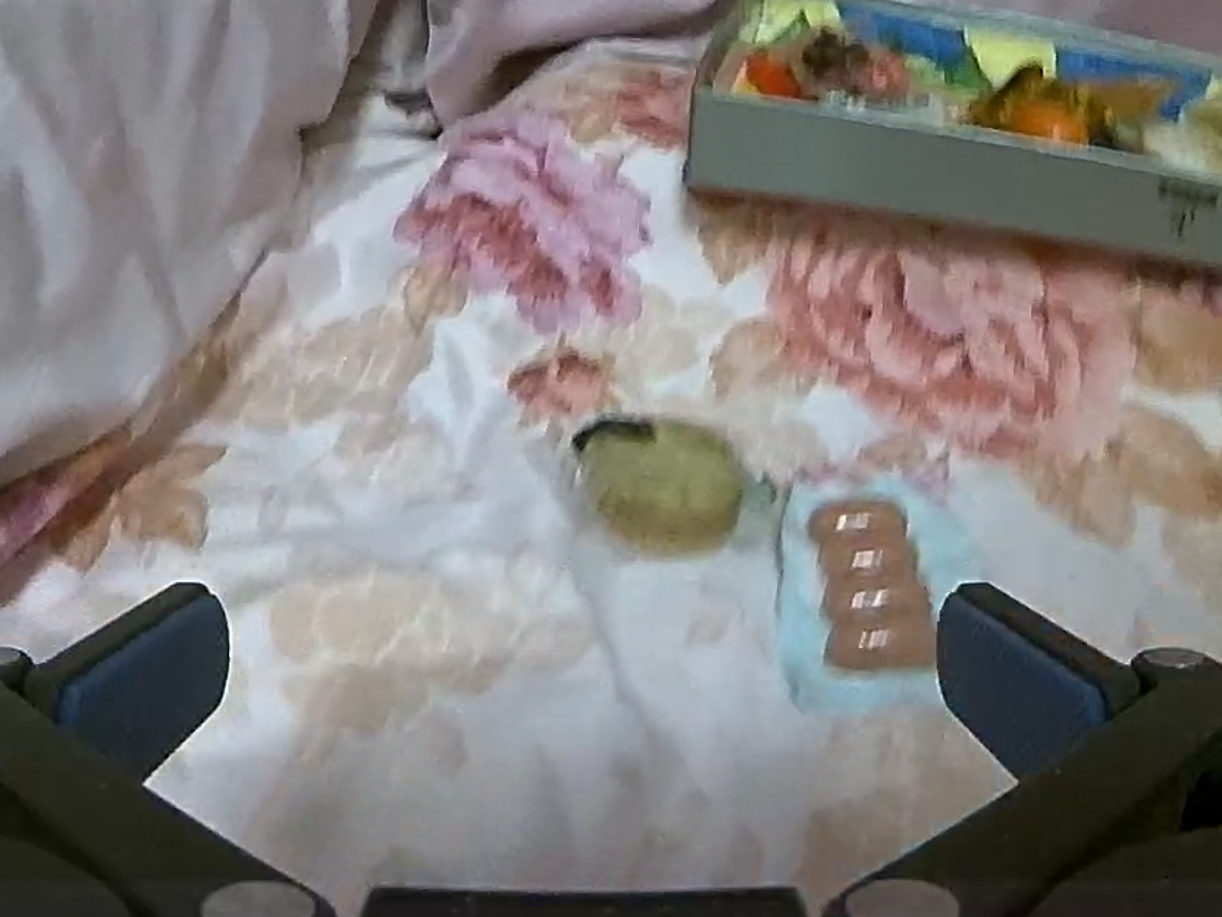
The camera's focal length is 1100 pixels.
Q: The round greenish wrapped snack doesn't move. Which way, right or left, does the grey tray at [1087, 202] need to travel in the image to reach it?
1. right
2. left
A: 2
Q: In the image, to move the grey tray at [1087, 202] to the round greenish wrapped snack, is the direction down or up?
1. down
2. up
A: 1
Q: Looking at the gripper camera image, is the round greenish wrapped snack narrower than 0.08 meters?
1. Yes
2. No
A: 1
